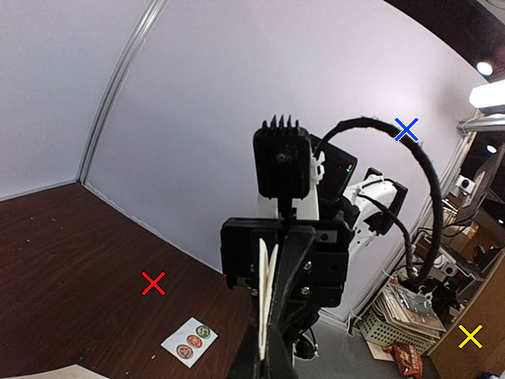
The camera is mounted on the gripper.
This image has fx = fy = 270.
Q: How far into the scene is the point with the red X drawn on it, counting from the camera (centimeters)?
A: 54.4
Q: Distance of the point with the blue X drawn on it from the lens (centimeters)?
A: 64.9
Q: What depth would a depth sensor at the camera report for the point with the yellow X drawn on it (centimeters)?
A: 182.8
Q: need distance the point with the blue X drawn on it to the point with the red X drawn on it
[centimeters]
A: 75.7
